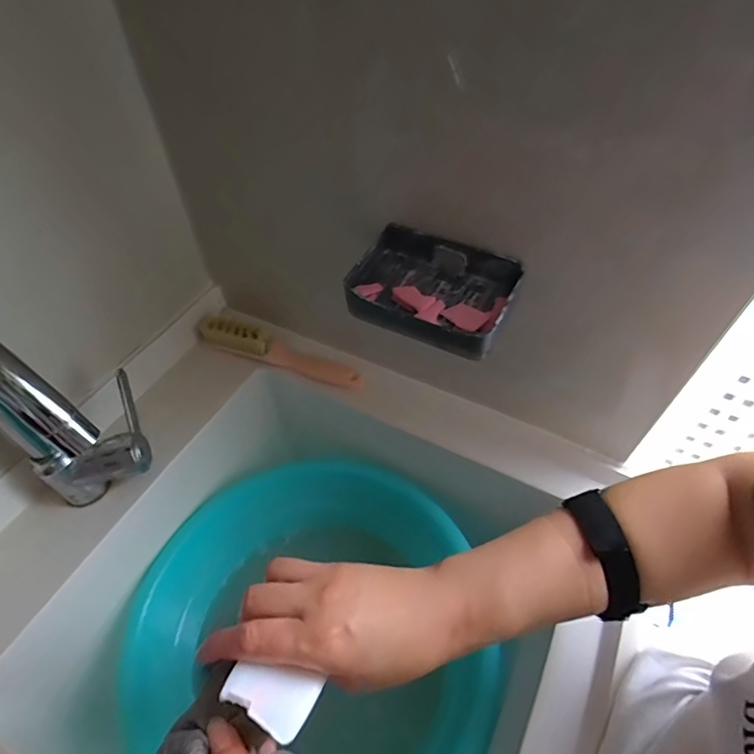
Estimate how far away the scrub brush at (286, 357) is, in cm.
60.5
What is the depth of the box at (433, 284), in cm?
41.0
